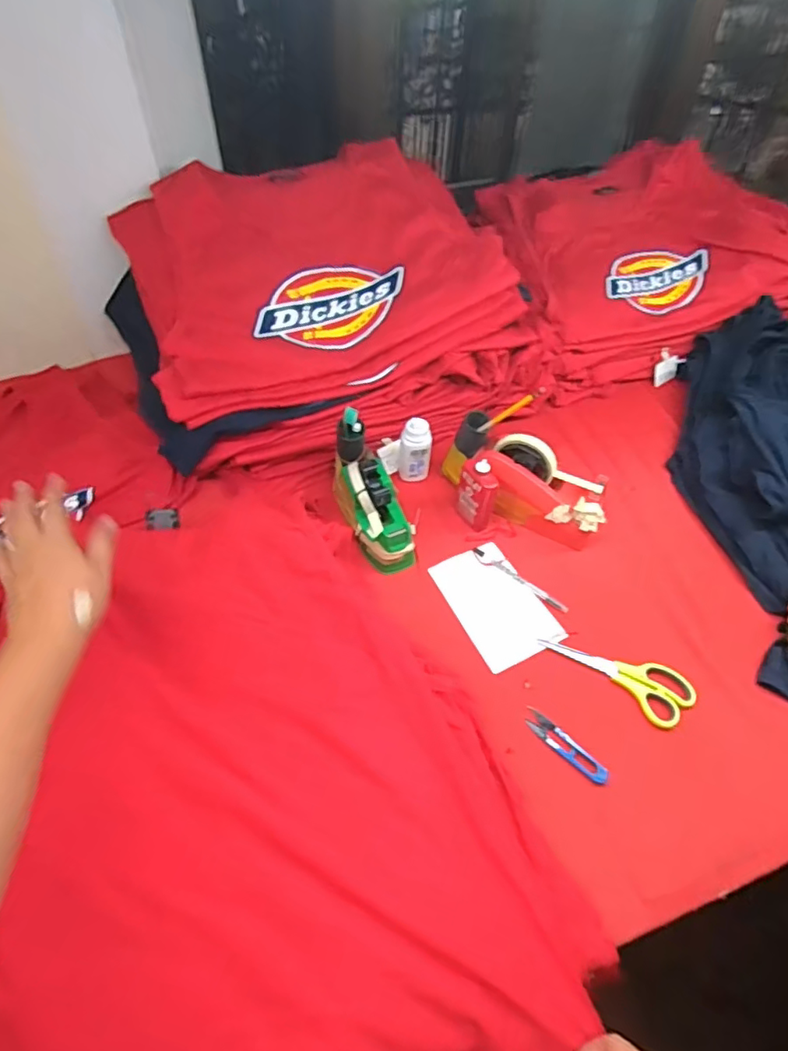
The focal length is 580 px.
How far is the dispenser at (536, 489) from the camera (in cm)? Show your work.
Opposite edges: (484, 451), (596, 533)
Physical span across the view ≈ 19.2 cm
Apparent span = √((596 - 484)² + (533 - 451)²) = 139 px
Distance from the camera = focal length · physical span / apparent span = 580 · 19.2 / 139 = 80.1 cm
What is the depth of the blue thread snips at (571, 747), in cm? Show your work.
Opposite edges: (527, 714), (607, 783)
Physical span across the view ≈ 11.9 cm
Apparent span = √((607 - 527)² + (783 - 714)²) = 106 px
Distance from the camera = focal length · physical span / apparent span = 580 · 11.9 / 106 = 65.1 cm
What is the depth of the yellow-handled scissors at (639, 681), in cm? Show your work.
Opposite edges: (541, 639), (671, 730)
Physical span across the view ≈ 19.5 cm
Apparent span = √((671 - 541)² + (730 - 639)²) = 159 px
Distance from the camera = focal length · physical span / apparent span = 580 · 19.5 / 159 = 71.1 cm
